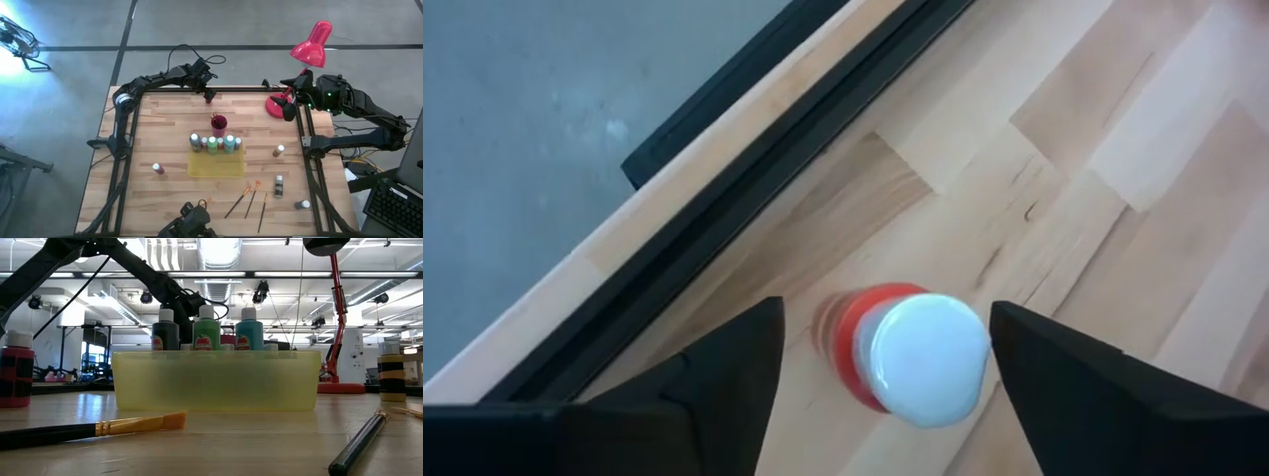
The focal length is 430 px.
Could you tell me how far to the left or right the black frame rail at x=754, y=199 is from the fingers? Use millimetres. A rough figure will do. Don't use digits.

forty-eight millimetres to the left

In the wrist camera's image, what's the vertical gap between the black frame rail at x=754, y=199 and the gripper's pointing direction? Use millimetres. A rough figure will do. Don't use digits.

thirteen millimetres up

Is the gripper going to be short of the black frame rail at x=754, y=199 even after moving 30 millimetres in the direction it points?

yep

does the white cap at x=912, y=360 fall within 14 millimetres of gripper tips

nope

